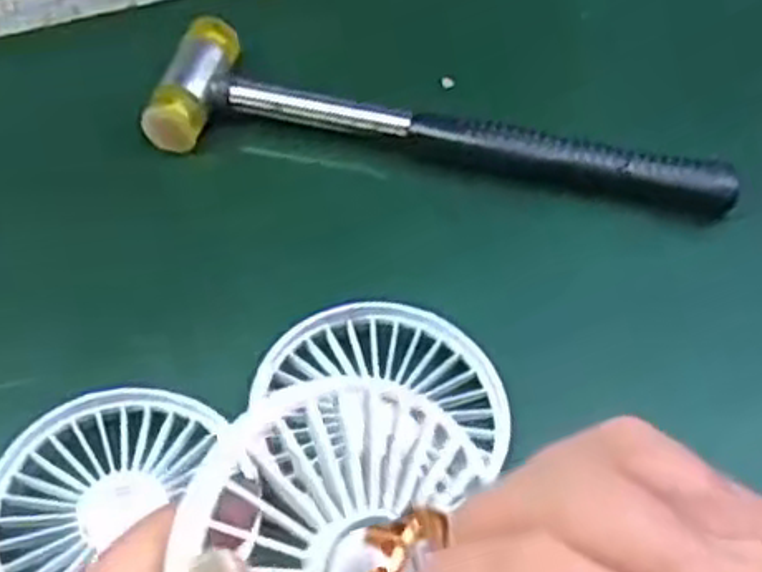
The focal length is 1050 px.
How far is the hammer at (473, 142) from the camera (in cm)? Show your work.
Edge pixels: (142, 108), (740, 183)
Physical size across the line of sight ~ 25.4 cm
Size in pixels = sqrt((740 - 142)**2 + (183 - 108)**2) = 603 px
Depth = focal length * physical size / size in pixels = 1050 * 25.4 / 603 = 44.2 cm
